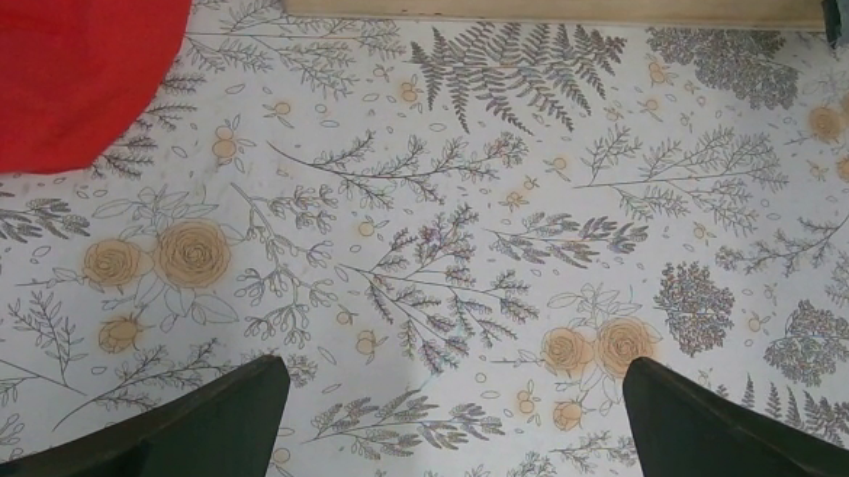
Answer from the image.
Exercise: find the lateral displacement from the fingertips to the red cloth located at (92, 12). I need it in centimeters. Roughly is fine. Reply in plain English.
20 cm to the left to line up with the red cloth located at (92, 12).
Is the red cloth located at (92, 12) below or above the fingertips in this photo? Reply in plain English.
The red cloth located at (92, 12) appears above the fingertips in the photo.
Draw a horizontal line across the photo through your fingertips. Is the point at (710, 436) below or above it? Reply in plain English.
The point at (710, 436) appears below the fingertips in the photo.
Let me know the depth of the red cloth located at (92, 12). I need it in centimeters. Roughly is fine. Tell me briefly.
Depth: 30 cm.
